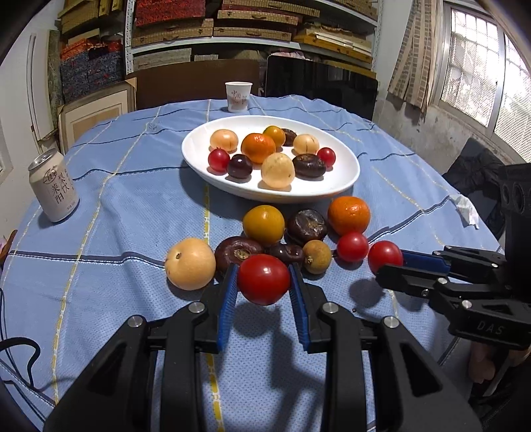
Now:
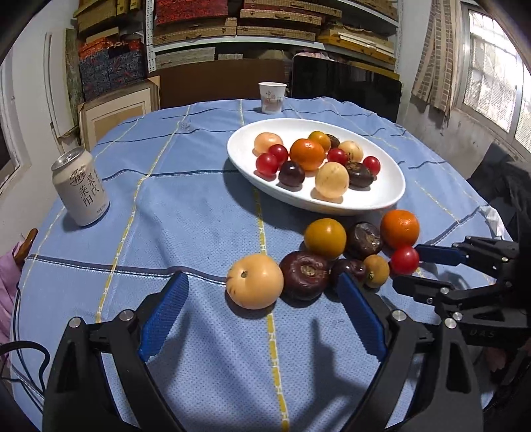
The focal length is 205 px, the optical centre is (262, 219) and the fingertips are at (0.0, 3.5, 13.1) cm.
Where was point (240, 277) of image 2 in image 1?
[175, 258]
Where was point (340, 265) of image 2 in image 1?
[274, 249]
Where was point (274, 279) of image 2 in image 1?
[204, 261]
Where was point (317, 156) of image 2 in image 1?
[266, 148]
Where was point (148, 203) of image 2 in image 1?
[110, 198]
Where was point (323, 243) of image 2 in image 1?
[259, 228]
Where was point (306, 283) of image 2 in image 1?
[237, 266]
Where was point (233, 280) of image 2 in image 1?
[168, 262]
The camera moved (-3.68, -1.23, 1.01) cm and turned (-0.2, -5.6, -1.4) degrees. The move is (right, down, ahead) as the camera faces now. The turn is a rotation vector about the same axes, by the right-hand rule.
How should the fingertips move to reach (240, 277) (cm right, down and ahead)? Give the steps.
In image 1: (175, 258)
Lens distortion: too large to triangulate
Depth: about 13.3 cm
Right of the camera: about -1.5 cm
Down from the camera: about 3.9 cm
From the fingertips = (right, down, depth) - fingertips = (-1.5, 3.9, 13.3) - (0.0, 3.5, 13.1) = (-1.5, 0.4, 0.2) cm
Between the fingers? yes
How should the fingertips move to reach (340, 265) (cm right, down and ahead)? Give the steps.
In image 1: (274, 249)
Lens distortion: too large to triangulate
Depth: about 14.7 cm
Right of the camera: about 6.0 cm
Down from the camera: about 3.6 cm
From the fingertips = (right, down, depth) - fingertips = (6.0, 3.6, 14.7) - (0.0, 3.5, 13.1) = (6.0, 0.1, 1.6) cm
Between the fingers? no
